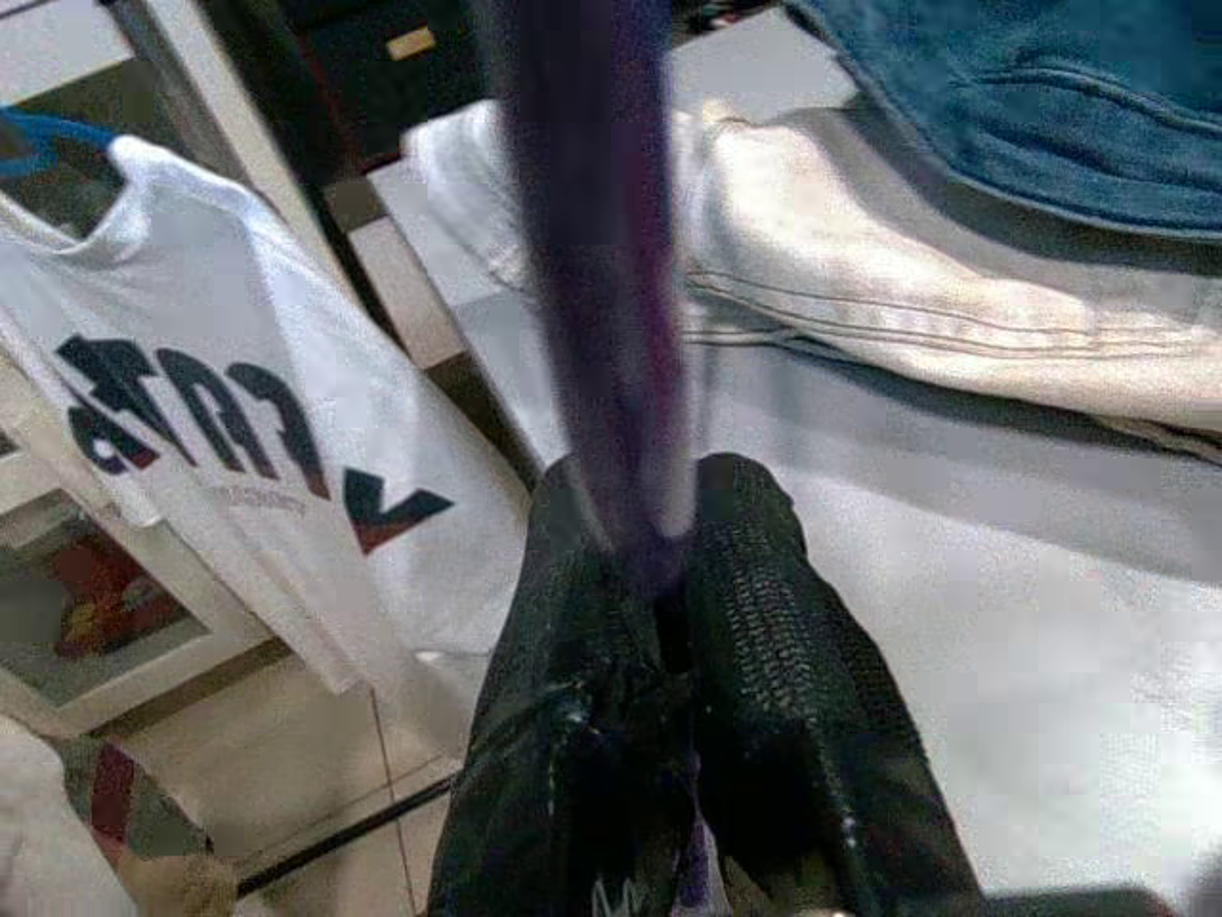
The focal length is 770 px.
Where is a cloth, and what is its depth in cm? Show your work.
Pixel: (239, 409)
Endpoints: (82, 240), (465, 651)
Size in the image = √((465 − 82)² + (651 − 240)²) = 562 px
True size ≈ 33.3 cm
Distance from the camera = focal length × true size ÷ size in the image = 770 × 33.3 ÷ 562 = 45.6 cm
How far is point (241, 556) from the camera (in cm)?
60.4
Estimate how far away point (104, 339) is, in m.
0.478
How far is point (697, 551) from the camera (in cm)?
7.2
